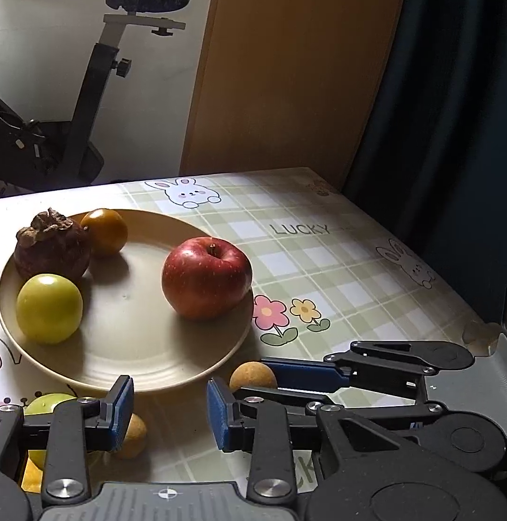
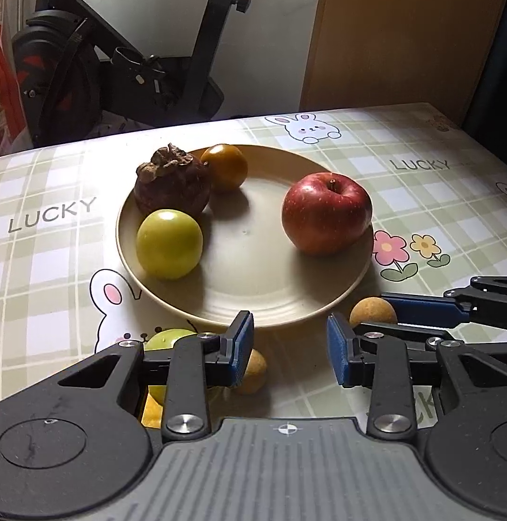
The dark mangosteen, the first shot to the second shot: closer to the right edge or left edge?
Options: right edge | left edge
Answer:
right edge
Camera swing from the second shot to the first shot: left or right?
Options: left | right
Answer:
right
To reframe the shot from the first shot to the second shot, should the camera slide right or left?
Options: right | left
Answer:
left
